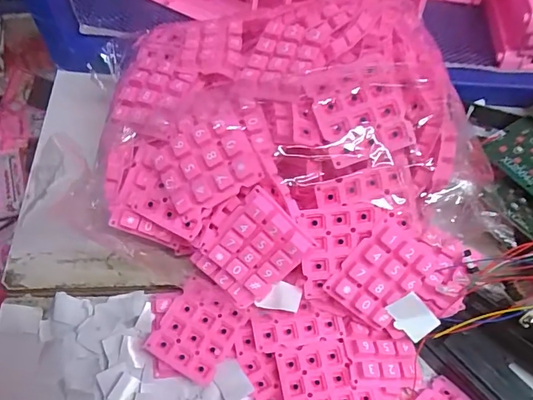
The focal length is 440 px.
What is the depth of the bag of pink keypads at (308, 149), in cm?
30.5
